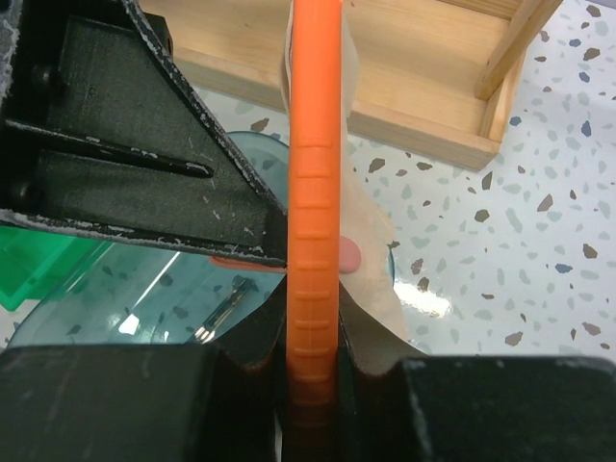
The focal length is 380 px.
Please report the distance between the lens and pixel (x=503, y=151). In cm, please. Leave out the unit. 47
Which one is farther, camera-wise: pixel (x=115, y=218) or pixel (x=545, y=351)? pixel (x=545, y=351)
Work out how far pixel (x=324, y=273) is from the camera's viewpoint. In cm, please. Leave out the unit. 7
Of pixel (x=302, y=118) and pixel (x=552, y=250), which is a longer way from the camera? pixel (x=552, y=250)
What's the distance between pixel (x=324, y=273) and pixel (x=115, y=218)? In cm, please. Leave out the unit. 6
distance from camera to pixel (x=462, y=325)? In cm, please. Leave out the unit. 43
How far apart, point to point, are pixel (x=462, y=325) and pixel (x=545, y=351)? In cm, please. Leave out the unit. 10
